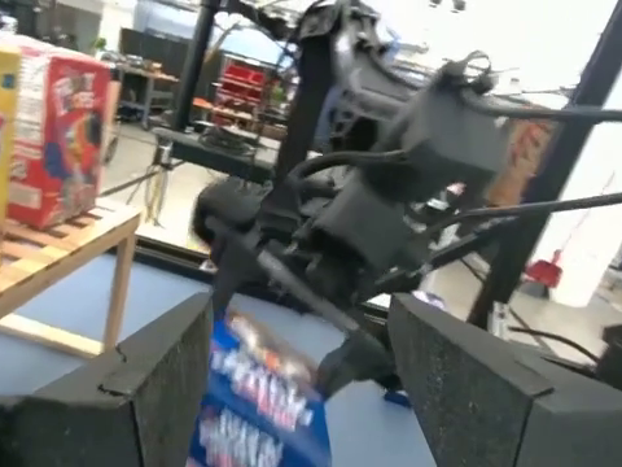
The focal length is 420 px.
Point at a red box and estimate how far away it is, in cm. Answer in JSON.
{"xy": [66, 78], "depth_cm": 28.2}
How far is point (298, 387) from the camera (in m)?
0.219
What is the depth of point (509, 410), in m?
0.061
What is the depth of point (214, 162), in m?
1.050
